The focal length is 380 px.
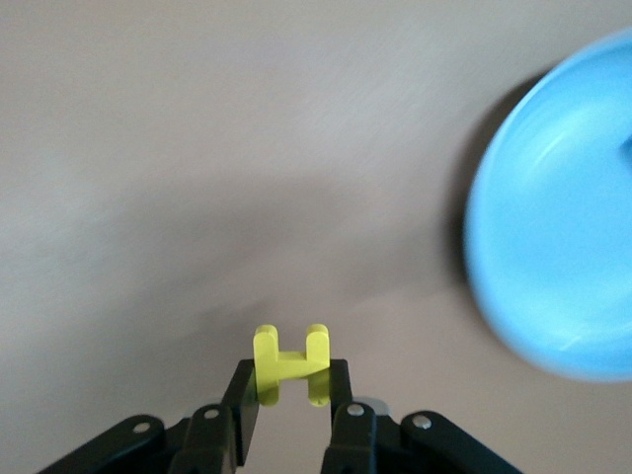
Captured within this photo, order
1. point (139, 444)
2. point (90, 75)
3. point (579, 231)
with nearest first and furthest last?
1. point (139, 444)
2. point (90, 75)
3. point (579, 231)

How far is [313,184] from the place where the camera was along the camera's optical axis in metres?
0.223

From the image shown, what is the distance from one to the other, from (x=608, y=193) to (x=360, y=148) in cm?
15.1

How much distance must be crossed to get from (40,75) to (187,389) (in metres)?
0.199

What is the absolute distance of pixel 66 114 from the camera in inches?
8.17

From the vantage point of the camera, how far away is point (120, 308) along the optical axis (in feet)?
0.753

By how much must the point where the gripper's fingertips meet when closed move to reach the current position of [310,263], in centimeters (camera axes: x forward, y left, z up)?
(6.8, -0.6, 4.5)

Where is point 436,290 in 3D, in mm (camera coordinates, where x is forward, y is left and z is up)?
(239, -74, -33)

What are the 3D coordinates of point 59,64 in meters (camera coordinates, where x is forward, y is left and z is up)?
(0.203, 0.139, 0.093)

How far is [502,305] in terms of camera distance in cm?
22.6

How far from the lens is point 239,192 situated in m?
0.221

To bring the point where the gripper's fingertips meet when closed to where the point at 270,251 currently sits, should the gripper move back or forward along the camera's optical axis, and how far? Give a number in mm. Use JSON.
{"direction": "forward", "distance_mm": 65}

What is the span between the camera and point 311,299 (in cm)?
23.6

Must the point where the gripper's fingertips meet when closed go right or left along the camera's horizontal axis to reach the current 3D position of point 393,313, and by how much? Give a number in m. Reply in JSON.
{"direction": "right", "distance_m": 0.058}

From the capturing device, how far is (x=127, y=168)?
0.215 m

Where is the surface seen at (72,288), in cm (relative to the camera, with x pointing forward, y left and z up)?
(22.6, 14.6, -3.0)

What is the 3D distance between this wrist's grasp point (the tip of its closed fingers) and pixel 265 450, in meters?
0.124

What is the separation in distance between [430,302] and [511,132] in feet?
0.358

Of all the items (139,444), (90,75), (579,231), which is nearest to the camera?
(139,444)

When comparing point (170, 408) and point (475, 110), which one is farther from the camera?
point (170, 408)

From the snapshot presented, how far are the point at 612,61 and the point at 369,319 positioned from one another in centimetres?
19.5

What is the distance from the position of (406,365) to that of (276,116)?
175 millimetres

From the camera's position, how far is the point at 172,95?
20.9cm

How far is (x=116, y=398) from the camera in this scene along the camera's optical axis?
9.46 inches

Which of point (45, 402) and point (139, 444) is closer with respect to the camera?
point (139, 444)

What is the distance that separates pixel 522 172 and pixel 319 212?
12.0cm
